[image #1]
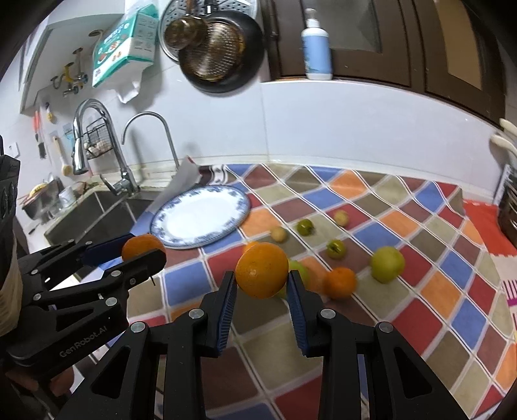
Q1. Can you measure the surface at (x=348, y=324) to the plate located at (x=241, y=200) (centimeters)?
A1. 37.0 centimeters

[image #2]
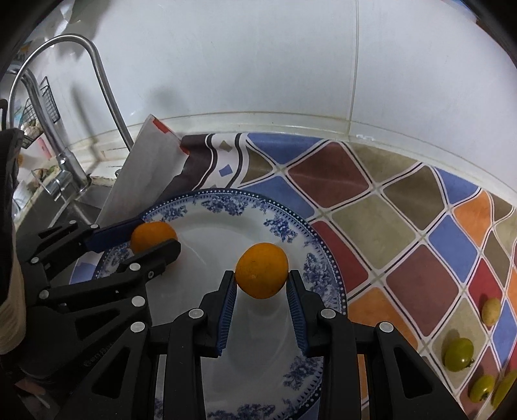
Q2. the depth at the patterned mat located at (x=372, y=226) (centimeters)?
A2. 16.4 centimeters

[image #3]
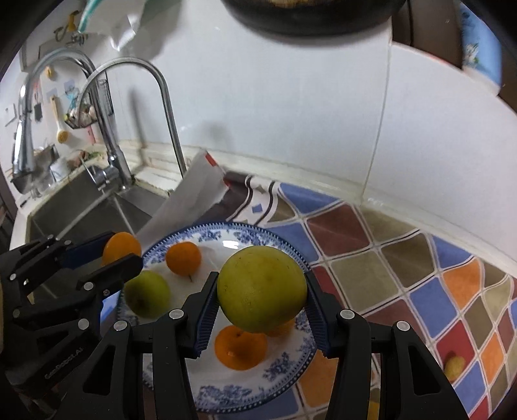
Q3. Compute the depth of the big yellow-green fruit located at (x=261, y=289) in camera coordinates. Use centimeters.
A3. 8.9 centimeters

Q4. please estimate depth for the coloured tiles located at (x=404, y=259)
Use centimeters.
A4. 20.4 centimeters

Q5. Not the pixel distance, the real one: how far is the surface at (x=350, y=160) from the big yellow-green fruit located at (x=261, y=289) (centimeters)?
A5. 19.9 centimeters

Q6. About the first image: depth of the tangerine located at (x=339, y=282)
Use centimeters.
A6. 21.1 centimeters

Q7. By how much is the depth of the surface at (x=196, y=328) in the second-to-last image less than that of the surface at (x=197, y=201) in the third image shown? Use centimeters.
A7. 20.3 centimeters

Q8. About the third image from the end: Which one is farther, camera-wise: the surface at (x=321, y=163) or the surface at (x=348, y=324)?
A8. the surface at (x=321, y=163)

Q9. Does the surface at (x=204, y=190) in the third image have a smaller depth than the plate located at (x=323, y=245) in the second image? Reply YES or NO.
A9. NO

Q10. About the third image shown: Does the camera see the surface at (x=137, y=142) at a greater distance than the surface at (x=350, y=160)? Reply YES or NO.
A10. YES

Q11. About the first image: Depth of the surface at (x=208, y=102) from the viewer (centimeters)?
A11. 43.4 centimeters

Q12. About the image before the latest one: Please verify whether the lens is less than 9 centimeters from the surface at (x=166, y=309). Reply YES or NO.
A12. NO

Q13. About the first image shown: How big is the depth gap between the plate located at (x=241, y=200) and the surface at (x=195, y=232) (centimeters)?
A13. 5.5 centimeters

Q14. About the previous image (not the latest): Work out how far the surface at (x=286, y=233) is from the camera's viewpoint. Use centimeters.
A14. 15.7 centimeters

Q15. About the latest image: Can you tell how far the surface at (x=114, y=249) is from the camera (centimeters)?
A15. 11.8 centimeters

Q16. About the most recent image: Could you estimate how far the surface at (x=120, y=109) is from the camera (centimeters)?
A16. 38.8 centimeters

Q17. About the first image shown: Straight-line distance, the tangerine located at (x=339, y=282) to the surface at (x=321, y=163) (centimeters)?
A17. 31.8 centimeters

